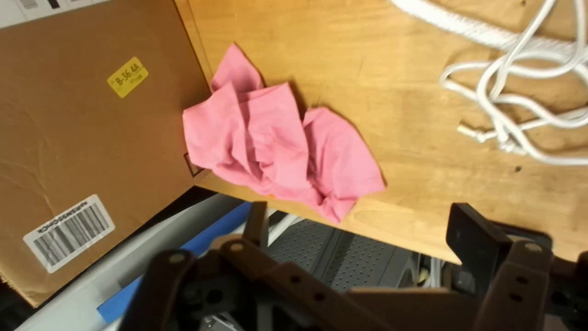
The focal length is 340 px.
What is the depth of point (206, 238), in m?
1.230
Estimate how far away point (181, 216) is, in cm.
122.3
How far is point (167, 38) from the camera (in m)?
0.430
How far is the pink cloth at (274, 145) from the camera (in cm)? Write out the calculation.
Physical size ≈ 23.0 cm
Edges: (207, 99), (356, 201)
Size in pixels = √((356 − 207)² + (201 − 99)²) = 181 px
Depth = focal length × physical size / size in pixels = 340 × 23.0 / 181 = 43.2 cm
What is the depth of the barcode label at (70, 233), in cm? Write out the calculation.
Physical size ≈ 4.8 cm
Edges: (58, 215), (82, 251)
Size in pixels = √((82 − 58)² + (251 − 215)²) = 43 px
Depth = focal length × physical size / size in pixels = 340 × 4.8 / 43 = 38.0 cm
